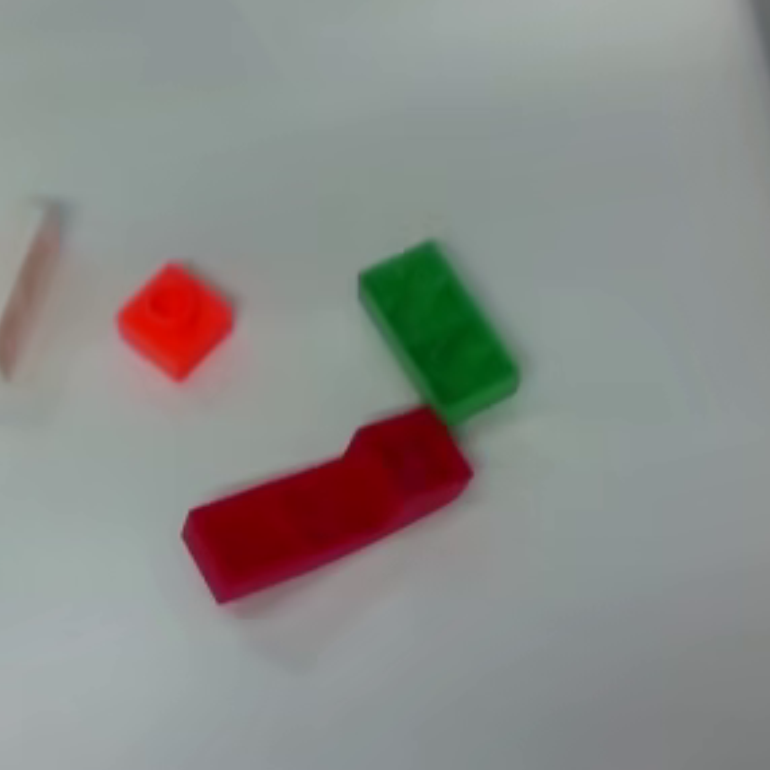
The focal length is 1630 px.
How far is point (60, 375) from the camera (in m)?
0.304
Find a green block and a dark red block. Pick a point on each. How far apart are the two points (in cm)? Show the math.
Green block: pixel (440, 327), depth ≈ 28.8 cm
Dark red block: pixel (327, 502), depth ≈ 27.6 cm
Difference across the image ≈ 3.7 cm
Depth difference = 28.8 - 27.6 = 1.2 cm
Distance = sqrt(difference across the image^2 + depth difference^2) = sqrt(3.7^2 + 1.2^2) = 3.9 cm
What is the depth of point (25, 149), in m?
0.330
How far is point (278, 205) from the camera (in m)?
0.316
